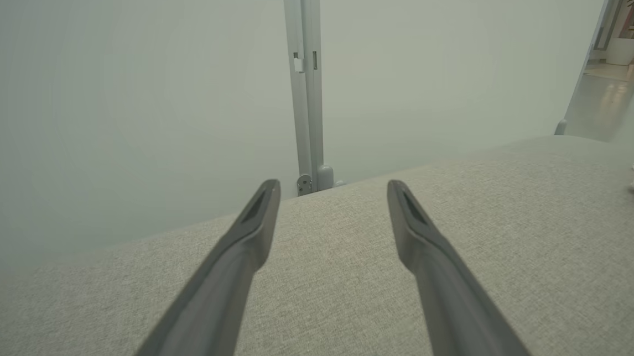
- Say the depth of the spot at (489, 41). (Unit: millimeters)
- 666 mm
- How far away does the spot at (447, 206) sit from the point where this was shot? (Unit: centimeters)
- 28.2 cm
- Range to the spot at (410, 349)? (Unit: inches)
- 6.2 in
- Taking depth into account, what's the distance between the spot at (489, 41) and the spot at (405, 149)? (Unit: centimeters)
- 35.0 cm
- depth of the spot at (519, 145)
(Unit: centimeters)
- 45.0 cm
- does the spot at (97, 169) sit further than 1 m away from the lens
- nope
